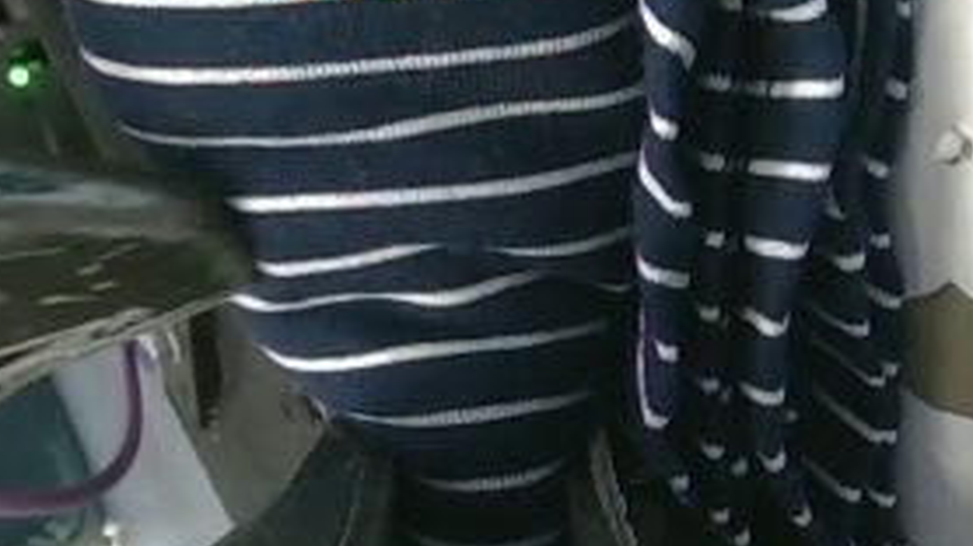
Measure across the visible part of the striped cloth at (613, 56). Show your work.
True size ~ 6.5 cm
Edge pixels: (101, 91), (908, 37)
Size in pixels = sqrt((908 - 101)**2 + (91 - 37)**2) = 809 px
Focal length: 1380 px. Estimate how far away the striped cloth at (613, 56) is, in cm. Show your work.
Distance = focal length * true size / size in pixels = 1380 * 6.5 / 809 = 11.1 cm
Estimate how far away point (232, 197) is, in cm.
11.4
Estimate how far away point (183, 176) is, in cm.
11.5
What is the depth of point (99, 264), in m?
0.114
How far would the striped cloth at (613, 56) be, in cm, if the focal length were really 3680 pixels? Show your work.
Distance = focal length * true size / size in pixels = 3680 * 6.5 / 809 = 29.6 cm
